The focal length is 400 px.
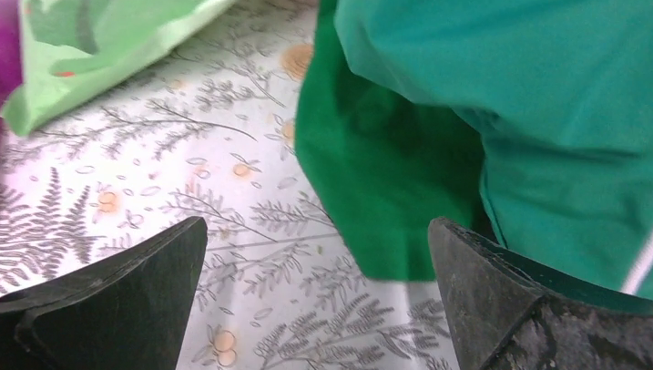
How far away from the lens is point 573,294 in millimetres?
77

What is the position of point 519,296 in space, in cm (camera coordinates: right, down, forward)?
(4.1, 2.4, 8.4)

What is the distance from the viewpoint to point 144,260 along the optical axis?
0.098 m

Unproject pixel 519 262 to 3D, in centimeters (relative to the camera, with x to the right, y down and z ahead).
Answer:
(4.8, 1.9, 9.9)

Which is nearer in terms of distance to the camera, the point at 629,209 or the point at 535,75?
the point at 535,75

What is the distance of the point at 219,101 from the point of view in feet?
0.868

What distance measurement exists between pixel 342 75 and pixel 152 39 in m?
0.121

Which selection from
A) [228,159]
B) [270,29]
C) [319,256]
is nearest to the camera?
[319,256]

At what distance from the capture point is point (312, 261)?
0.209 metres

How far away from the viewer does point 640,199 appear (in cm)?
12.9

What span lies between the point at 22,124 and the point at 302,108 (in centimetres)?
17.5

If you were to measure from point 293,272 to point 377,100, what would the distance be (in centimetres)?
11.8

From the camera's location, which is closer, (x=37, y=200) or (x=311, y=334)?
(x=311, y=334)

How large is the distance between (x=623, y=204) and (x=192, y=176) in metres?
0.206

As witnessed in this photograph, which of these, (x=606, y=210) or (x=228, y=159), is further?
(x=228, y=159)

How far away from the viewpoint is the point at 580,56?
108 mm

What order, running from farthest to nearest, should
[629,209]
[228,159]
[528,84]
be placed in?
1. [228,159]
2. [629,209]
3. [528,84]

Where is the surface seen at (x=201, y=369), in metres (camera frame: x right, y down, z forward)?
(-0.058, 0.085, 0.180)

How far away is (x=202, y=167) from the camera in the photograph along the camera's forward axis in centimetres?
23.7

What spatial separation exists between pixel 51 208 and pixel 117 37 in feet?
0.357

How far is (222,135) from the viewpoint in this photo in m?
0.250

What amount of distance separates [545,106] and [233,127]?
18.8 centimetres

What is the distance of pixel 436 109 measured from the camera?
22.4cm
